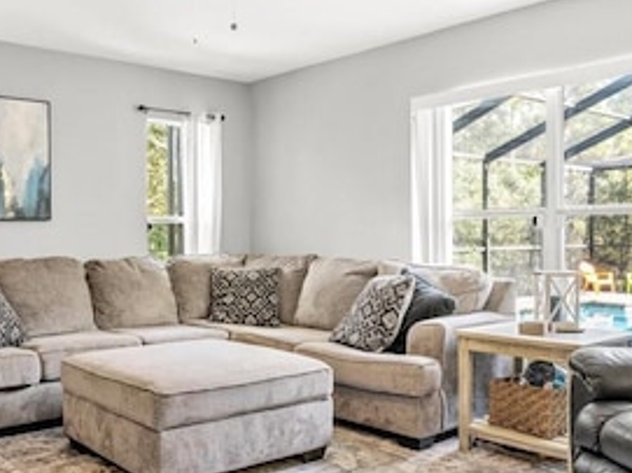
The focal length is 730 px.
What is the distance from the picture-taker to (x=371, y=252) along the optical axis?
522 cm

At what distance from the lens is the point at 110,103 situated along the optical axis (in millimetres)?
5218

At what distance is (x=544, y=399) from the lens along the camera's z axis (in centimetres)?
342

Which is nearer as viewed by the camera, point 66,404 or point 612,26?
point 66,404

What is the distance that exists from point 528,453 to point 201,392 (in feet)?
5.35

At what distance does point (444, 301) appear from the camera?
12.9 ft

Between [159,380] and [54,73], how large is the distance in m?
2.90

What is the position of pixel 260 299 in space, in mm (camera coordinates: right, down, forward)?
(-391, 423, 4881)

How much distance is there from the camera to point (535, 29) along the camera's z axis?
4382 millimetres

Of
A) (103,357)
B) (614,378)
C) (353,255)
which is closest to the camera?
(614,378)

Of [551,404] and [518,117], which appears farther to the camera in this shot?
[518,117]

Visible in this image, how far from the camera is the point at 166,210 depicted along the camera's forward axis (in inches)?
223

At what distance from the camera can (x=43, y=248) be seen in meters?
4.84

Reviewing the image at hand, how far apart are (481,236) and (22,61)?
324cm

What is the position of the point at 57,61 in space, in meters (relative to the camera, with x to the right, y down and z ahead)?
(-1.80, -1.21, 4.92)

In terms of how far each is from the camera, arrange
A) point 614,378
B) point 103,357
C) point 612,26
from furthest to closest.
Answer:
point 612,26 → point 103,357 → point 614,378

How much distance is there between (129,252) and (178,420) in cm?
274

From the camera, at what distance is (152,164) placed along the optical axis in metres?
5.57

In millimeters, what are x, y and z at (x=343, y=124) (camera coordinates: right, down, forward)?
(181, -817, 5444)

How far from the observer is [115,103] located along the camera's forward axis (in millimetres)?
5249

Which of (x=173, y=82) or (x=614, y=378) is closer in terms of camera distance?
(x=614, y=378)

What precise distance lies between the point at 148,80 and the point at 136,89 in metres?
0.13

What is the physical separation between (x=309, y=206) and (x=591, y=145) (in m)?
2.13
